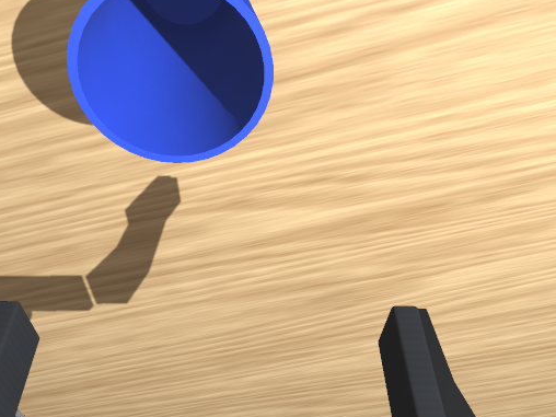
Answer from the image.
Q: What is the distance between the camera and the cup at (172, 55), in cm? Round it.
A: 23cm
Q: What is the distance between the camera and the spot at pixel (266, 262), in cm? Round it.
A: 37cm
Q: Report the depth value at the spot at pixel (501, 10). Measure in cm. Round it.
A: 27cm
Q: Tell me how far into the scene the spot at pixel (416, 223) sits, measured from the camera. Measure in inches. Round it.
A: 14in
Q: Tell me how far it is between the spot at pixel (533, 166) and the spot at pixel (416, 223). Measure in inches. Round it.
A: 3in
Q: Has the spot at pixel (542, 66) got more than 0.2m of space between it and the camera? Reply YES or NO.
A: YES
